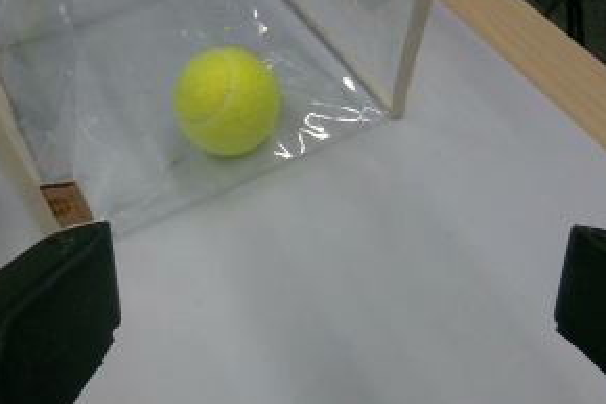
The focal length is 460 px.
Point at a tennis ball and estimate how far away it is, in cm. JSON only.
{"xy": [226, 95], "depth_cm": 25.9}
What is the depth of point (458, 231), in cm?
28.9
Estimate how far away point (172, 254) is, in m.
0.274
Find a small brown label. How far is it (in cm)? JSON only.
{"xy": [63, 195], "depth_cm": 23.5}
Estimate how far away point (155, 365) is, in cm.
24.3
